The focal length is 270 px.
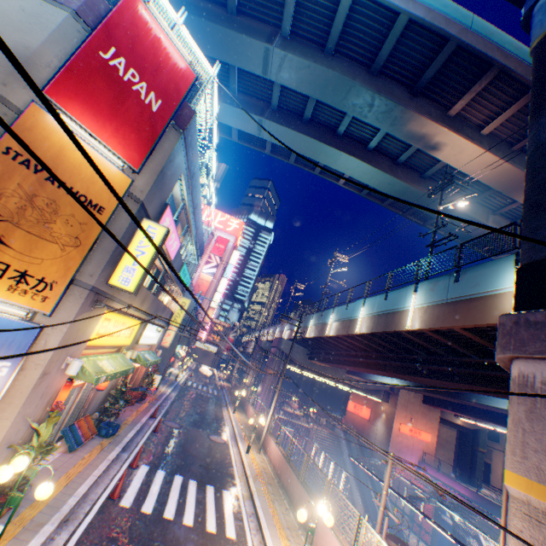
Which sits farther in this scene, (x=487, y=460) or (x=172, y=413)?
(x=487, y=460)

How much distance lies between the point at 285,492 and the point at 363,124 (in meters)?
24.6

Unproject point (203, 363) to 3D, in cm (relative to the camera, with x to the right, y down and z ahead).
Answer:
(-1953, 2528, 7669)

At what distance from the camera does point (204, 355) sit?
253 feet

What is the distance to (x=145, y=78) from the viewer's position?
27.1 ft

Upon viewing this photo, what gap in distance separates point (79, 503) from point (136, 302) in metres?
6.87

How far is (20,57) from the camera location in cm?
630

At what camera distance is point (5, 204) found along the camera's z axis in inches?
241

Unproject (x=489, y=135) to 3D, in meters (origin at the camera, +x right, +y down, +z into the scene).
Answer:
(14.85, -9.46, 18.75)

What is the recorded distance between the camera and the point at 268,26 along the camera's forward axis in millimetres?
17312

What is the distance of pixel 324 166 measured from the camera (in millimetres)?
26938

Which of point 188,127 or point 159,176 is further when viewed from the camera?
point 188,127

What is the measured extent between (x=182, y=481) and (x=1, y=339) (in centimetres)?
948

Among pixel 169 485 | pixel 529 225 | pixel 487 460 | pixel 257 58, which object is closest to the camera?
pixel 529 225

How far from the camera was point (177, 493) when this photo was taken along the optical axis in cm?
1066

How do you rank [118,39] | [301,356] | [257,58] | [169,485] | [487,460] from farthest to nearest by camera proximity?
[487,460] > [301,356] > [257,58] > [169,485] > [118,39]

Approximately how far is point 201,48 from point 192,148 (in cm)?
1259

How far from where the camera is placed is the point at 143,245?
9172 mm

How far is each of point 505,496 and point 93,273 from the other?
12497 millimetres

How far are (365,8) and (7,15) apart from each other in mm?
16737

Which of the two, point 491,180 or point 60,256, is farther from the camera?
point 491,180

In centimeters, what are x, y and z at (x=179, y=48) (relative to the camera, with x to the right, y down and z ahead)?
(-313, -752, 913)

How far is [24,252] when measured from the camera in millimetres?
6438
